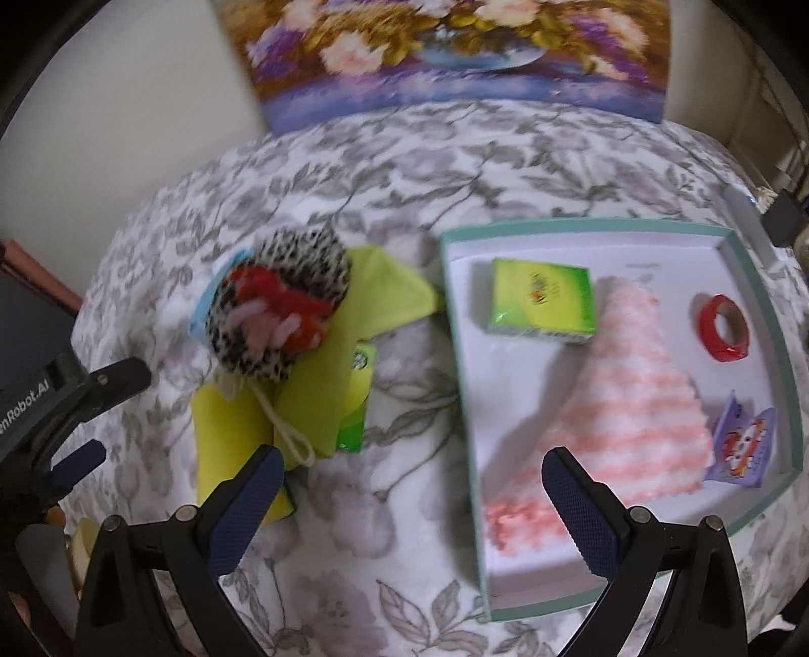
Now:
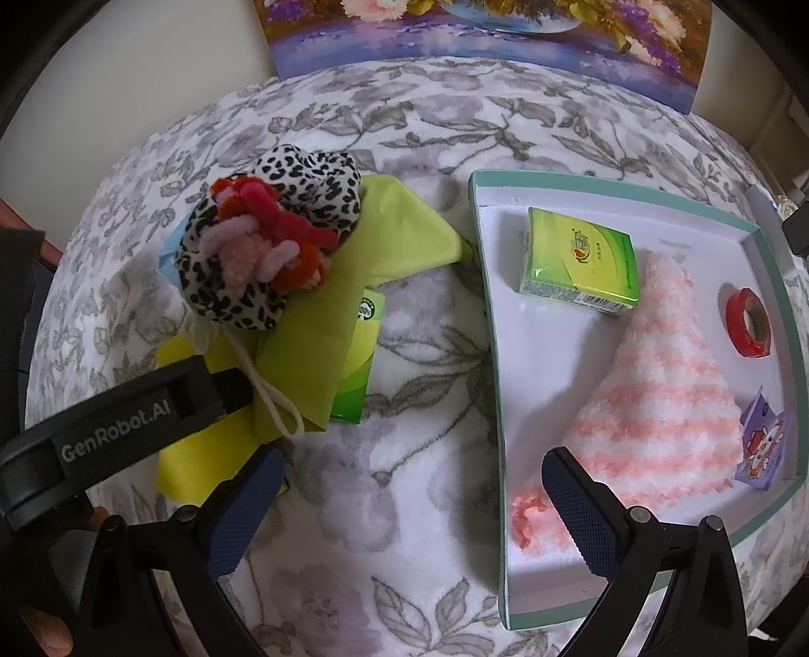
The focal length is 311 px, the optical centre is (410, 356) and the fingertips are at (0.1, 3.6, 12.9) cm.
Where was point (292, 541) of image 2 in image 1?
[310, 551]
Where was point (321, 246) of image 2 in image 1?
[318, 314]
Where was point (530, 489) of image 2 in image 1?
[501, 500]
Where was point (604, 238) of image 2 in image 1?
[562, 277]
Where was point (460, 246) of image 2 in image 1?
[436, 300]
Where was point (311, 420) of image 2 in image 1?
[320, 450]
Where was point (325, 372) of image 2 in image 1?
[329, 412]
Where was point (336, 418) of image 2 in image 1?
[341, 448]
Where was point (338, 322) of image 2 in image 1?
[336, 371]
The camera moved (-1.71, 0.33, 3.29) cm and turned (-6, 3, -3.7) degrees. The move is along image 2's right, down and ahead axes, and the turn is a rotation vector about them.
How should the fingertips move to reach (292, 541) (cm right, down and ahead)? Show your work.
Match in image 1: (310, 551)
Lens distortion: too large to triangulate
Depth ≈ 13.7 cm
Right of the camera ≈ -6.3 cm
Down from the camera ≈ 9.9 cm
From the fingertips = (right, down, depth) - fingertips = (-6.3, 9.9, 13.7) - (0.1, 3.6, 12.9) = (-6.4, 6.3, 0.8) cm
Between the fingers? no
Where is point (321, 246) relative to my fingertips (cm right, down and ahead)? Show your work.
Match in image 1: (318, 314)
Lens distortion: too large to triangulate
Depth ≈ 11.0 cm
Right of the camera ≈ -3.4 cm
Down from the camera ≈ -4.2 cm
From the fingertips = (right, down, depth) - fingertips = (-3.4, -4.2, 11.0) - (0.1, 3.6, 12.9) = (-3.5, -7.8, -1.9) cm
Between the fingers? no
